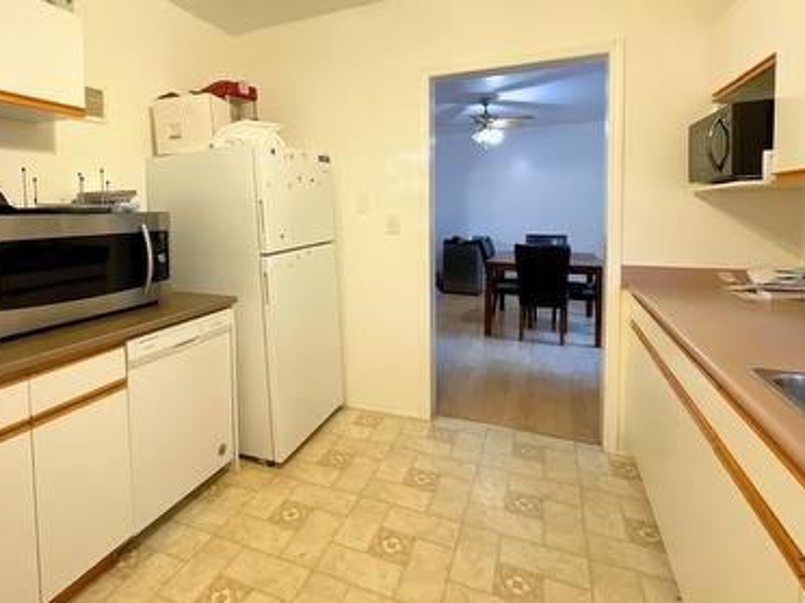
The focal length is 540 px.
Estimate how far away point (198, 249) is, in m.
2.904
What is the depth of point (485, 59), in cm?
306.4
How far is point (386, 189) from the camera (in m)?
3.369
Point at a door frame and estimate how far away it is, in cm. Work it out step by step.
Location: (611, 212)
Edges: (537, 52), (606, 446)
Size in the image = √((606 − 537)² + (446 − 52)²) = 400 px
Real size ≈ 212.7 cm
Distance from the camera = focal length × real size ÷ size in the image = 540 × 212.7 ÷ 400 = 287.1 cm
